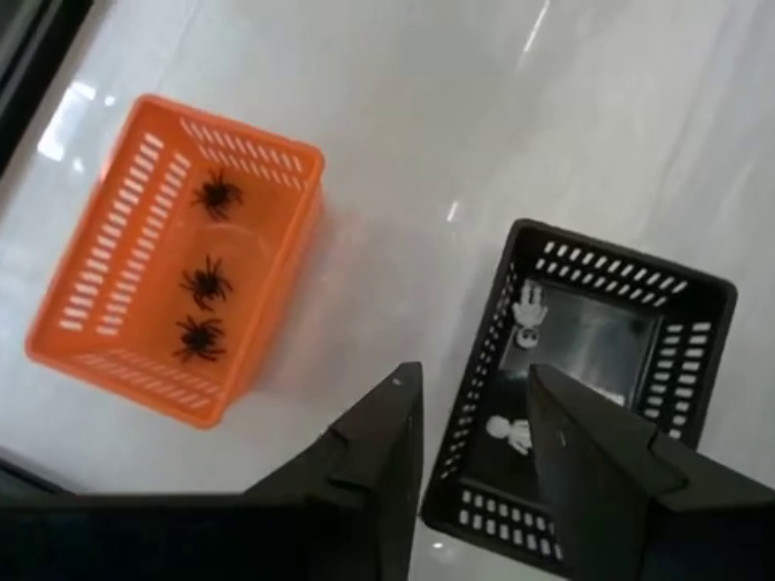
If this photo were rotated 90 degrees clockwise, would the orange tray near (x=150, y=265) end up nearer the bottom or top?
=> Top
Does the black tray near (x=680, y=349) come after or before the image centre in a right-to-left scan?
=> Before
Suppose the left side of the image were blacked out. Would the part of the black tray near (x=680, y=349) be hidden?
=> No
